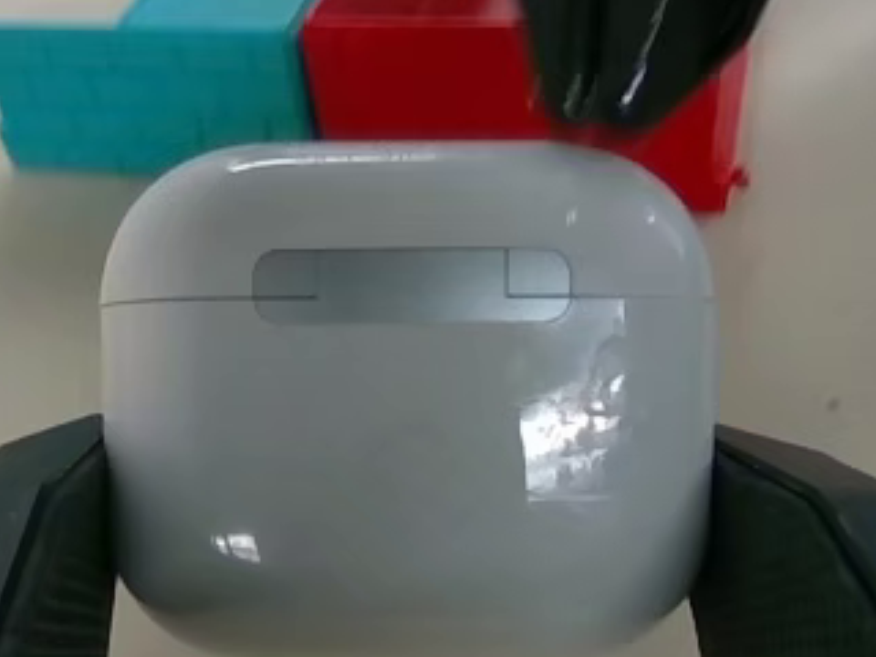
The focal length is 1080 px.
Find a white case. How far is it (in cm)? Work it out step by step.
Position in the image: (414, 368)
Opposite edges: (105, 401), (713, 401)
Size in pixels = 713 - 105 = 608 px
True size ≈ 5.1 cm
Depth = focal length × true size / size in pixels = 1080 × 5.1 / 608 = 9.1 cm
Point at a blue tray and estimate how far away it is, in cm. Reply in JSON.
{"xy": [165, 86], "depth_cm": 24.8}
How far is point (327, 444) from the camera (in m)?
0.087
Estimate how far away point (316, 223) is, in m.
0.087
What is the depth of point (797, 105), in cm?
24.1
